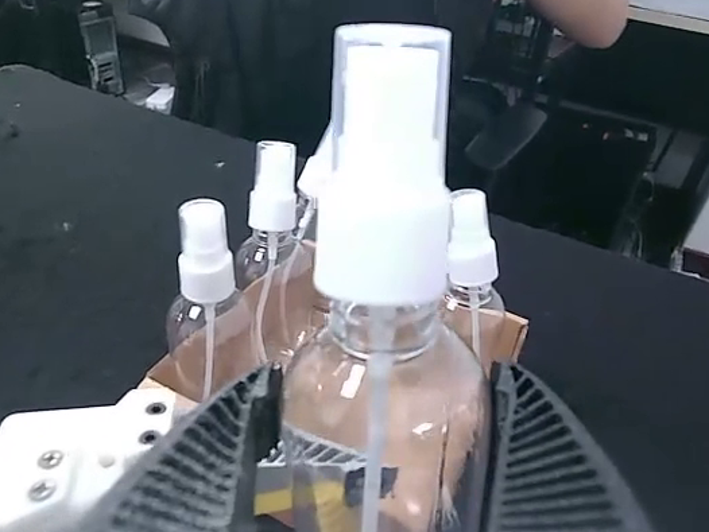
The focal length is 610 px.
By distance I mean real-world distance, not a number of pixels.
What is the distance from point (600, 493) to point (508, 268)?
37.2 cm

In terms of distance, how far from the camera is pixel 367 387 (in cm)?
11.4

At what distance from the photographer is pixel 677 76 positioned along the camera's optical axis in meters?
1.29

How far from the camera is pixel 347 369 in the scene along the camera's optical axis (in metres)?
0.12

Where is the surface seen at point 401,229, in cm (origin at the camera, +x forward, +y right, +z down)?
(10.2, 0.8, -0.6)

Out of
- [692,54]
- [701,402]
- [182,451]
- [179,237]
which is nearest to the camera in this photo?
[182,451]

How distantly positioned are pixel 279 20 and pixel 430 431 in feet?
2.08

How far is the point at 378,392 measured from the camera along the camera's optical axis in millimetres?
114

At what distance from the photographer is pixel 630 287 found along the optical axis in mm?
440

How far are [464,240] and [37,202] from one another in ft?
1.19

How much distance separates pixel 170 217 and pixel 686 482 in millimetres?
385

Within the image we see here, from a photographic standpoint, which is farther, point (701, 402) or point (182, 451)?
point (701, 402)

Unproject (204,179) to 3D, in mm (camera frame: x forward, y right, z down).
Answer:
(523, -128, -73)

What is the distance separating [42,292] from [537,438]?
384mm

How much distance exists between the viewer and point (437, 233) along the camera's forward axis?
0.350ft

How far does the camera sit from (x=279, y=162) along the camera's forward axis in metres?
0.28

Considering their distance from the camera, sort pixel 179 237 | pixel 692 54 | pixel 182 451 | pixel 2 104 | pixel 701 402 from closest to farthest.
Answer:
pixel 182 451 < pixel 701 402 < pixel 179 237 < pixel 2 104 < pixel 692 54

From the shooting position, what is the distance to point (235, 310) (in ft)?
0.83

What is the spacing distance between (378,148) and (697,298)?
0.41 meters

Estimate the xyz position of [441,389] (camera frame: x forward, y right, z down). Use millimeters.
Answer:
(115, 16, 23)

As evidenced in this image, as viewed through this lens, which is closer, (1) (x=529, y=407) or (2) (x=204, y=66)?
(1) (x=529, y=407)

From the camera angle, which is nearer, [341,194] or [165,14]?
[341,194]

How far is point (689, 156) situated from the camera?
4.550 ft
